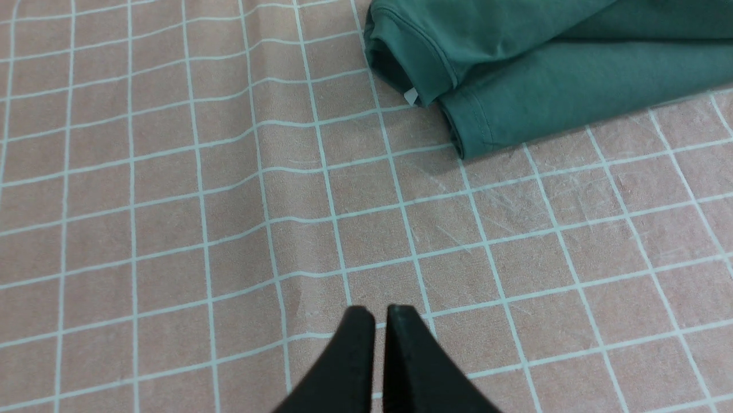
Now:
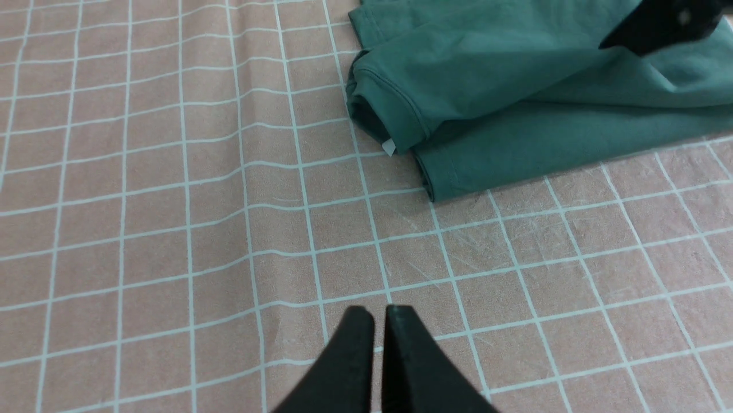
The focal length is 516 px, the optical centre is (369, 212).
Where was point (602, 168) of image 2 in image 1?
[651, 116]
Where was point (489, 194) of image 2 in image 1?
[524, 148]
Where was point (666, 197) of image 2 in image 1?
[723, 146]
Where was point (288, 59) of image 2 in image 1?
[300, 5]
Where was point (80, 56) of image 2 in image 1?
[78, 11]
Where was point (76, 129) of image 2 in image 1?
[78, 91]
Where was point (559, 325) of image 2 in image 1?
[603, 291]
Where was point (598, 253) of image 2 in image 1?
[646, 211]
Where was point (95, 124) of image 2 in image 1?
[98, 84]
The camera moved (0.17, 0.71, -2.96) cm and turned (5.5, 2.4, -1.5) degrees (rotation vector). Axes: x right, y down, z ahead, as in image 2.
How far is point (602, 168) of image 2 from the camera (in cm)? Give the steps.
Same point in image 1: (651, 116)
Lens distortion: small
With the camera's turn undone = (651, 116) rotated by (-5.5, -2.4, 1.5) degrees = (622, 175)
Disparity in x = 622 − 602 = 20 px
Pixels from centre = 622 − 369 = 253 px
Depth = (focal length × move right − pixels from centre × move ahead) / disparity = (516 × 0.17 − 253 × (-2.96)) / 20 = (87.72 − (-748.88)) / 20 = 836.6 / 20 = 41.8 cm
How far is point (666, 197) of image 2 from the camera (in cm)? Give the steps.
Same point in image 1: (723, 146)
Lens distortion: small
With the camera's turn undone = (723, 146) rotated by (-5.5, -2.4, 1.5) degrees = (691, 206)
Disparity in x = 691 − 666 = 25 px
Pixels from centre = 691 − 369 = 322 px
Depth = (focal length × move right − pixels from centre × move ahead) / disparity = (516 × 0.17 − 322 × (-2.96)) / 25 = (87.72 − (-953.12)) / 25 = 1040.84 / 25 = 41.6 cm
